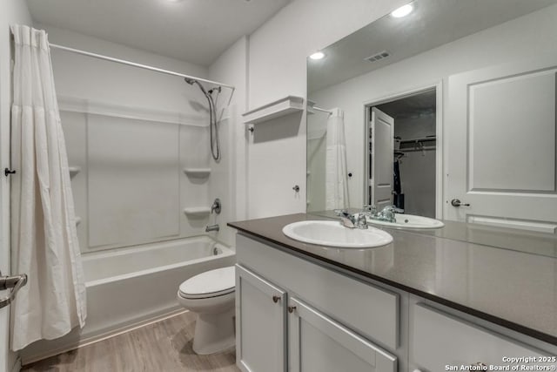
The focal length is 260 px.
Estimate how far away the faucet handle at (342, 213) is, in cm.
158.7
